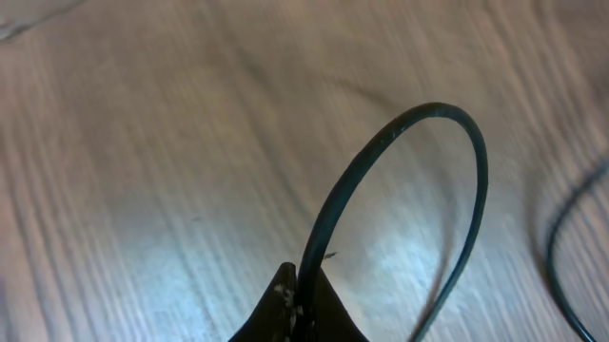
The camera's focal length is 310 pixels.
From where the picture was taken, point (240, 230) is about 18.5 cm away.
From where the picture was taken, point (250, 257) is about 18.4 cm away.
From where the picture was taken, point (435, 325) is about 17.5 cm away.
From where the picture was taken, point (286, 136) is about 18.3 cm away.
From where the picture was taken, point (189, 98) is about 18.8 cm away.
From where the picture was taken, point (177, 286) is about 18.7 cm away.
